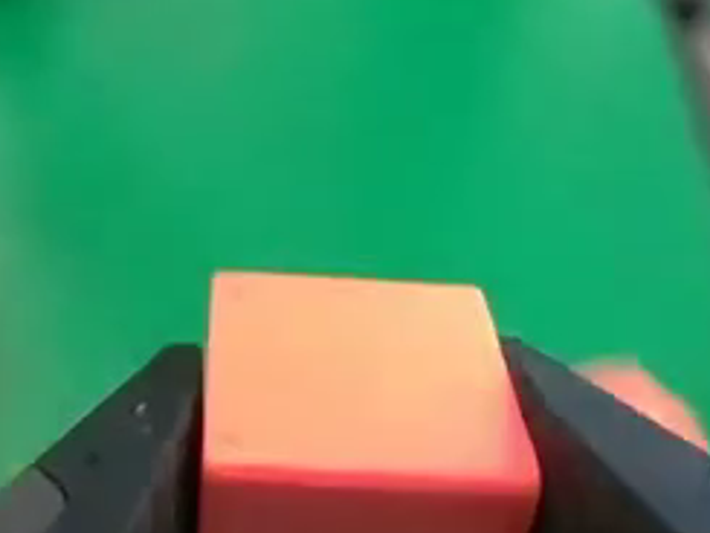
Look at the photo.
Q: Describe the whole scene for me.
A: A reddish-orange block sits between two dark gripper fingers at the bottom of the view. Behind it is a blurry green surface, with a blurred pinkish-red shape at the lower right and something dark grey in the upper right corner.
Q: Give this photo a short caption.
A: Block held in a robot gripper
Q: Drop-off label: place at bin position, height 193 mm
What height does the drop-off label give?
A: 193 mm
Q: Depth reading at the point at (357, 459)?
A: About 8.3 centimetres
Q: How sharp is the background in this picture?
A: The background is very blurry, with no fine detail visible.
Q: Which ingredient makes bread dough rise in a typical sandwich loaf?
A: Yeast
